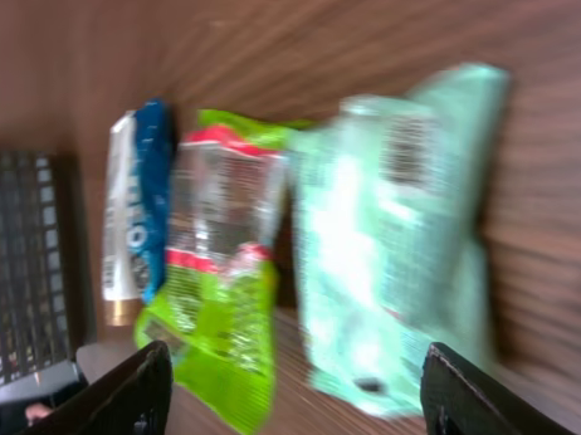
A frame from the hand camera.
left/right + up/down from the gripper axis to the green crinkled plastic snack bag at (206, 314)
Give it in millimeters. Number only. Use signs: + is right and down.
-52, 82

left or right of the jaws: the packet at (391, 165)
right

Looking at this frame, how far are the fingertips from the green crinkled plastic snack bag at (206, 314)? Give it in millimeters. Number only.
156

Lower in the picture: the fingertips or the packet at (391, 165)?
the fingertips

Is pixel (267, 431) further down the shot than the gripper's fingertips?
yes

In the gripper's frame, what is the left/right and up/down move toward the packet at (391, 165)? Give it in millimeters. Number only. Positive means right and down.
32, -29

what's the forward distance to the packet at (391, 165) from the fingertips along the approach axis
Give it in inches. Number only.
2.3

